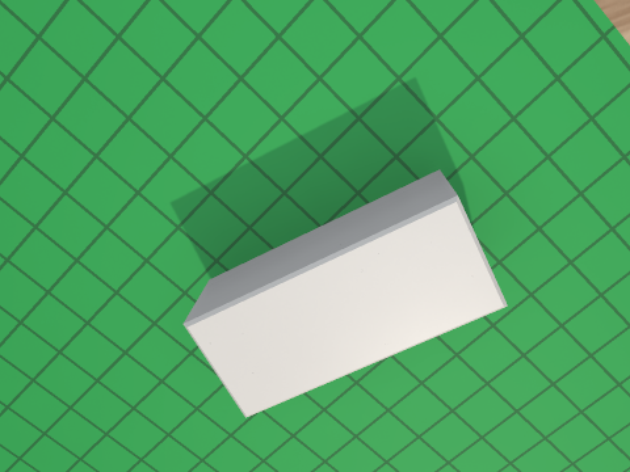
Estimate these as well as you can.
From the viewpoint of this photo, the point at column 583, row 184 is 0.197 metres away.
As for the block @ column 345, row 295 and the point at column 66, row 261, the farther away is the point at column 66, row 261.
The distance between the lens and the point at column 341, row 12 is 0.183 metres.
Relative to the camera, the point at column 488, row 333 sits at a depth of 0.219 metres.
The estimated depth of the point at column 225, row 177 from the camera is 0.204 metres.
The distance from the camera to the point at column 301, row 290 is 0.175 metres.
